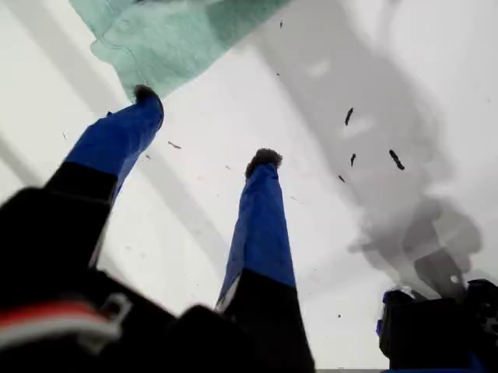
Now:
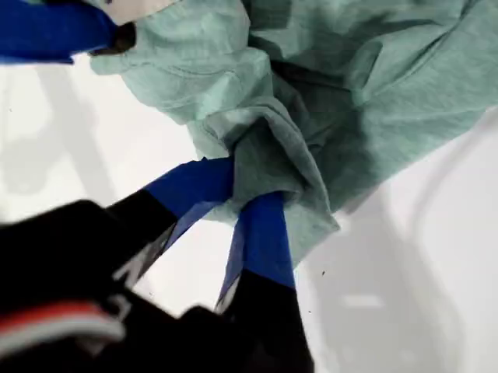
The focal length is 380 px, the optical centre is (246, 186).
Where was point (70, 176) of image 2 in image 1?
[14, 11]
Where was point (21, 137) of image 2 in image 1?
out of view
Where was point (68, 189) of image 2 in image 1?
[19, 29]
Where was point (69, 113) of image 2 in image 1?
out of view
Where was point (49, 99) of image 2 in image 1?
out of view
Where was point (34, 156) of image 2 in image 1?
out of view
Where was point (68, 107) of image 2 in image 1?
out of view
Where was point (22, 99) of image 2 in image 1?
out of view
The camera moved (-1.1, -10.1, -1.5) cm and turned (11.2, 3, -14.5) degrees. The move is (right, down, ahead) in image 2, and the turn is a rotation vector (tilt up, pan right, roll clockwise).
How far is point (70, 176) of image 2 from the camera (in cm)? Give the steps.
Same point in image 1: (14, 11)
Lens distortion: small
Corrected for the turn = (14, 11) rotated by (-11.2, -3, 14.5) degrees = (46, 40)
Disparity in y = 40 - 176 = -136 px
Pixels from centre = 40 - 186 = -146 px
Depth = (focal length × move down - pixels from centre × move ahead) / disparity = (380 × (-10.1) - (-146) × (-1.5)) / (-136) = (-3838 - 219) / (-136) = -4057 / (-136) = 29.8 cm
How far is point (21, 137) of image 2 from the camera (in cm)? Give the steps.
Same point in image 1: out of view, so can't triangulate
Depth ≈ 31.1 cm
